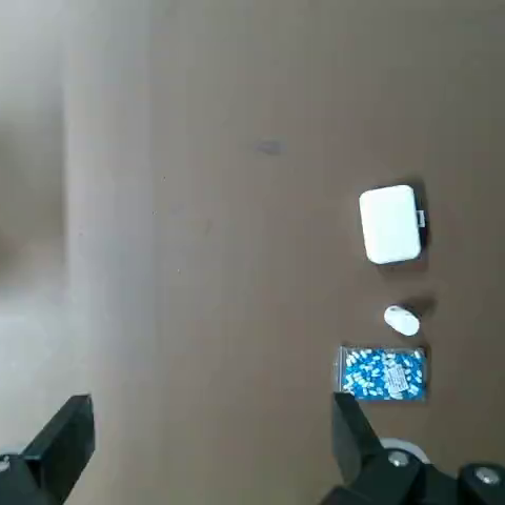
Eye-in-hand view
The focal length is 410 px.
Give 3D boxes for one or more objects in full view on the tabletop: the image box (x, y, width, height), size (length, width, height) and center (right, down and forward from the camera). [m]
1. white square box: [360, 185, 64, 79]; [0.108, 0.085, 0.032]; [0.203, -0.042, 0.609] m
2. small white oval object: [384, 305, 36, 32]; [0.036, 0.032, 0.053]; [0.220, 0.099, 0.613] m

